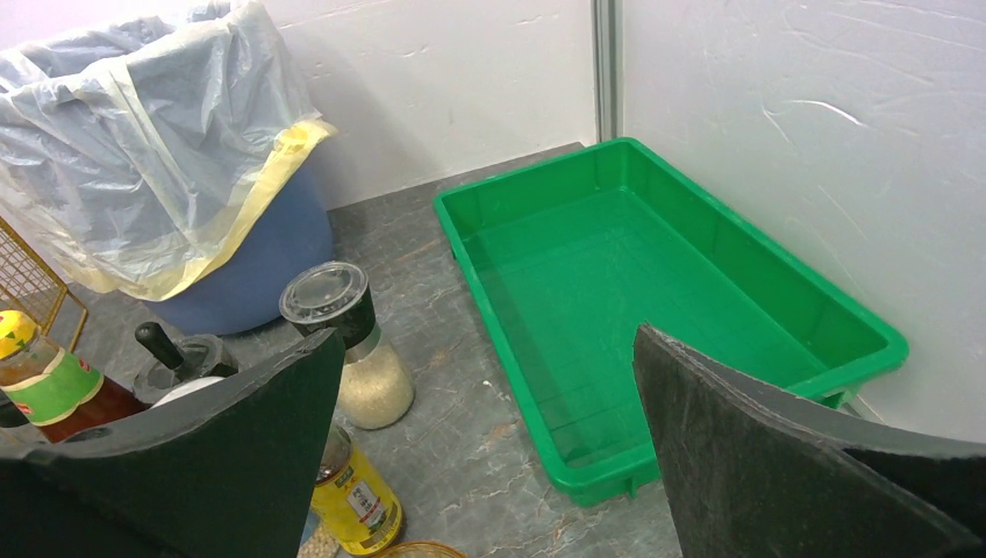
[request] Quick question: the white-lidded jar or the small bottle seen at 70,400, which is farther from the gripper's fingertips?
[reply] small bottle
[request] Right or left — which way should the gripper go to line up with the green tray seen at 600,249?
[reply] right
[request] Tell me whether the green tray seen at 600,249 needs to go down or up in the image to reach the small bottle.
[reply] down
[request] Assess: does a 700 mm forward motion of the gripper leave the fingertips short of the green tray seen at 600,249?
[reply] no
